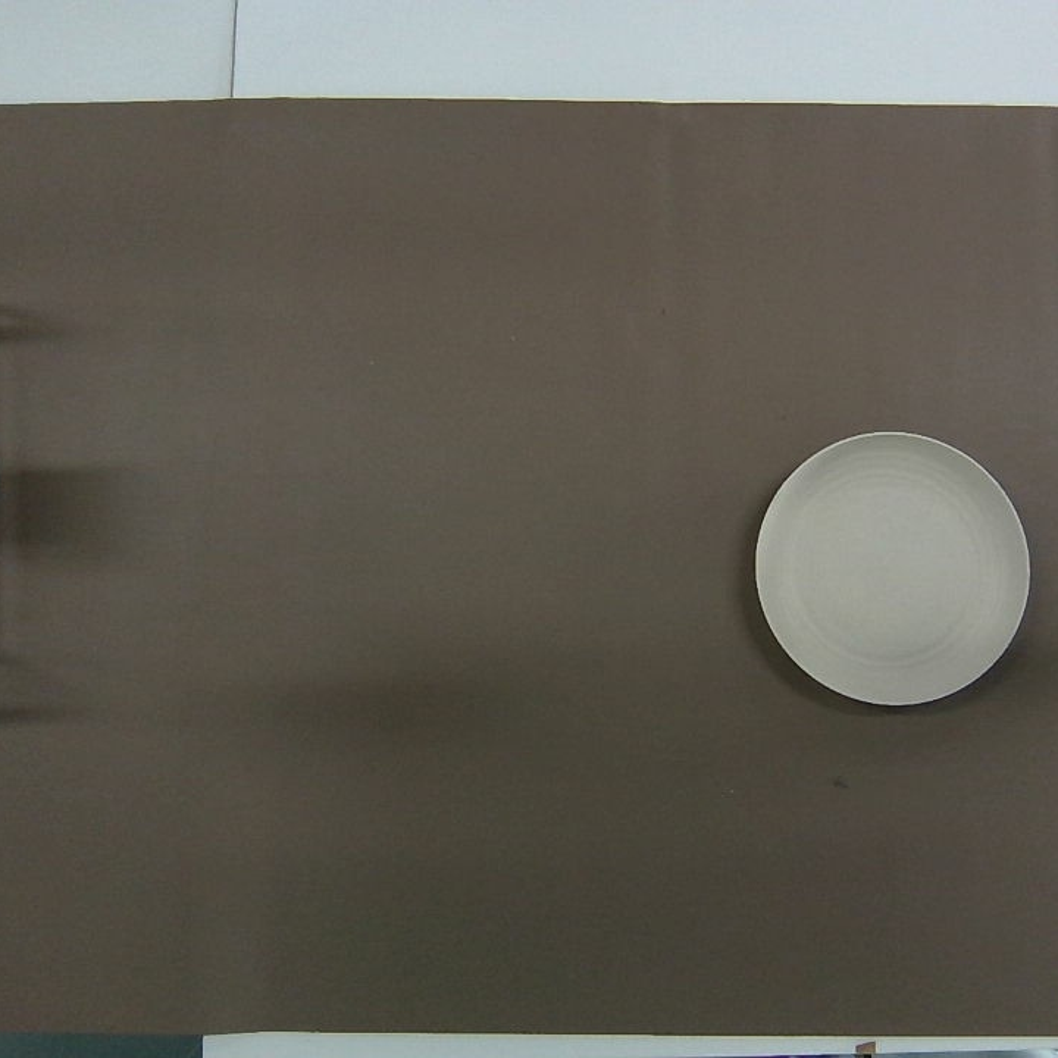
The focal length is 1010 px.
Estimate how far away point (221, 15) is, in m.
0.914
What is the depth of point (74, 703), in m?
0.841
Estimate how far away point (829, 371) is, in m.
0.878
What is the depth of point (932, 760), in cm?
83.9
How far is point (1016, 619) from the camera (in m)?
0.831
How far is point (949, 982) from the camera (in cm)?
81.6
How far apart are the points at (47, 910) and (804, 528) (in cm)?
69.3
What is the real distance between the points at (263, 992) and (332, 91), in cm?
76.9
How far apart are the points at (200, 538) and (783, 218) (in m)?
0.573
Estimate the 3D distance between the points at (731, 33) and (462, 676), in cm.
62.3
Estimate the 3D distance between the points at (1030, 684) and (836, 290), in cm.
37.5
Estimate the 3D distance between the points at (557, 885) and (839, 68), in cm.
75.6
